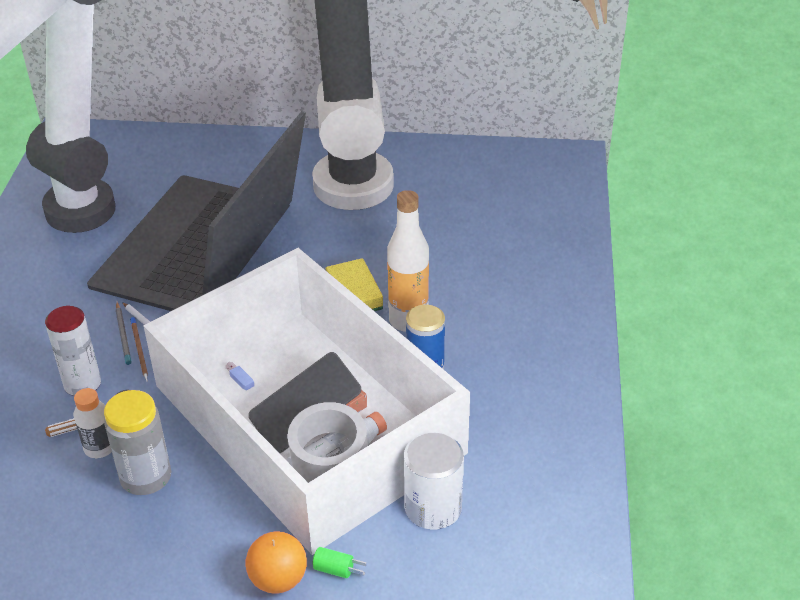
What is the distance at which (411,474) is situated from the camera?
1.45 metres

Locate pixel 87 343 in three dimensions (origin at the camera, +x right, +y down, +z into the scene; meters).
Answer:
(-0.432, 0.060, 1.635)

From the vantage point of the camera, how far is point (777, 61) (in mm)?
3766

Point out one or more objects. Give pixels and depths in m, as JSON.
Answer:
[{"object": "can", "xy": [433, 480], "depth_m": 1.434}, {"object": "plug", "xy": [240, 376], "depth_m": 1.691}]

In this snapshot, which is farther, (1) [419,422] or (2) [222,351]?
(2) [222,351]

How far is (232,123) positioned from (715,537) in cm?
126.7

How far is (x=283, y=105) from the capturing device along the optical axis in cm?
215.5

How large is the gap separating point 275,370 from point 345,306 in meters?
0.15

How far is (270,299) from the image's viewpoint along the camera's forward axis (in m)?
1.74

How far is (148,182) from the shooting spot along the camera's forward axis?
6.773 feet

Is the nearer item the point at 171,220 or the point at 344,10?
the point at 344,10

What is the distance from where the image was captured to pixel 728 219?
10.399 ft

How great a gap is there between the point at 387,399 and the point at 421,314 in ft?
0.47

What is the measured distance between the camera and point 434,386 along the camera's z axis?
1.56m

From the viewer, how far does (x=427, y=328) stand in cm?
158.9

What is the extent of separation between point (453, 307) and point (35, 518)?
0.68 metres

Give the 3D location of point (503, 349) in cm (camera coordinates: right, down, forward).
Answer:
(15.3, 7.3, 174.6)
